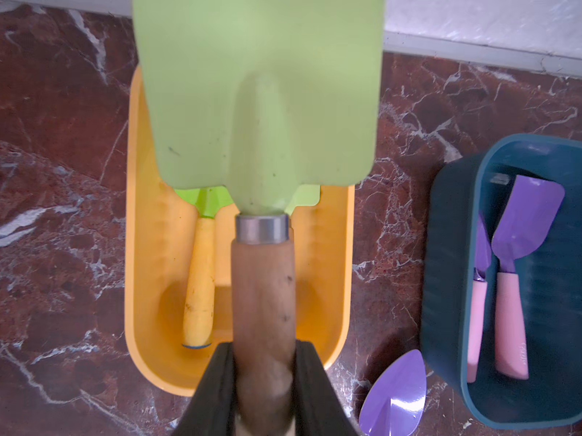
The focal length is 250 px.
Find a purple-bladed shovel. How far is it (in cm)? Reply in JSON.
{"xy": [537, 196], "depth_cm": 26.5}
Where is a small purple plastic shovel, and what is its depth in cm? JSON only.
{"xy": [394, 404], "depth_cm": 26.5}
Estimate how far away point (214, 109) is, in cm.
7.9
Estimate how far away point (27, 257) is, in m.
0.216
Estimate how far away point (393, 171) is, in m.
0.269
